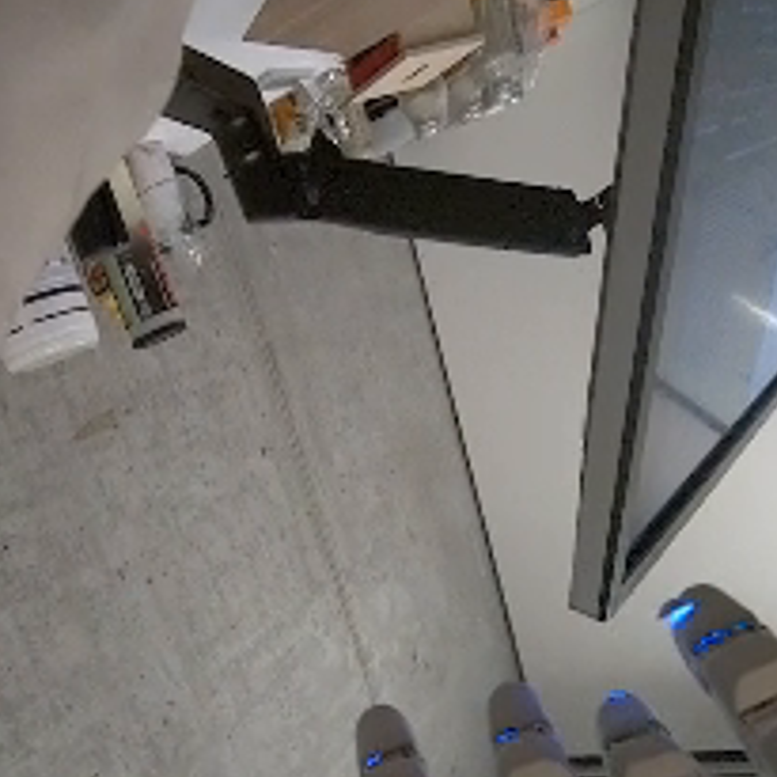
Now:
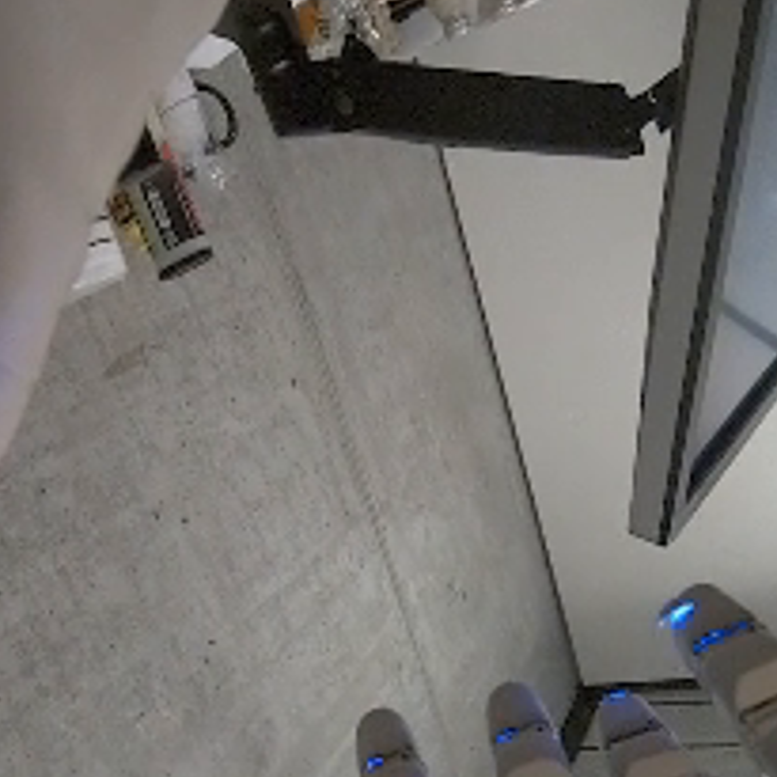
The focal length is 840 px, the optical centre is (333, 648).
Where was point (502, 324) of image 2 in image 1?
[468, 403]
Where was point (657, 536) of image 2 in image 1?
[597, 611]
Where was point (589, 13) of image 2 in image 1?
[552, 121]
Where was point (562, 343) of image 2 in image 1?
[526, 424]
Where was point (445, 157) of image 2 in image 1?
[416, 248]
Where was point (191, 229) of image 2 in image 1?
[165, 301]
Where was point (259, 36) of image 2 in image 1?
[231, 128]
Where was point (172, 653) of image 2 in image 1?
[131, 714]
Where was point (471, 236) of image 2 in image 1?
[440, 321]
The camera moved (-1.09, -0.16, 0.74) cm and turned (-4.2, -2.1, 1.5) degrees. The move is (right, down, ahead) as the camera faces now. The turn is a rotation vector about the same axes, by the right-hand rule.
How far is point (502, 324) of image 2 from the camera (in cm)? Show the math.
Same point in image 1: (468, 403)
Lens distortion: small, but non-square pixels can throw off triangulation
Estimated depth ≈ 213.9 cm
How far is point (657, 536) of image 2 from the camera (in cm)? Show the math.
Same point in image 1: (597, 611)
Lens distortion: small, but non-square pixels can throw off triangulation
Estimated depth ≈ 46.8 cm
